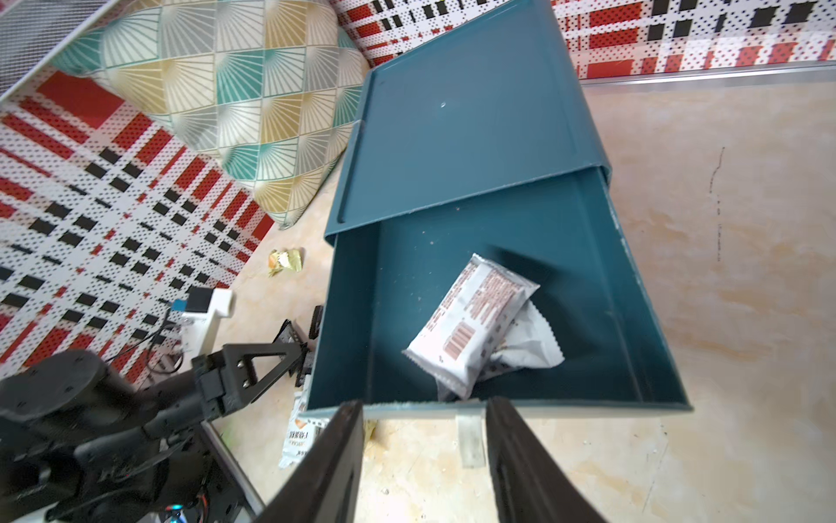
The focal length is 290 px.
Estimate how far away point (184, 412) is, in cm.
31.2
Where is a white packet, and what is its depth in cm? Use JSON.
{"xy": [451, 349], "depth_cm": 17.8}
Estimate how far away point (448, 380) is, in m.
0.171
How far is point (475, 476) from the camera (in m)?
0.301
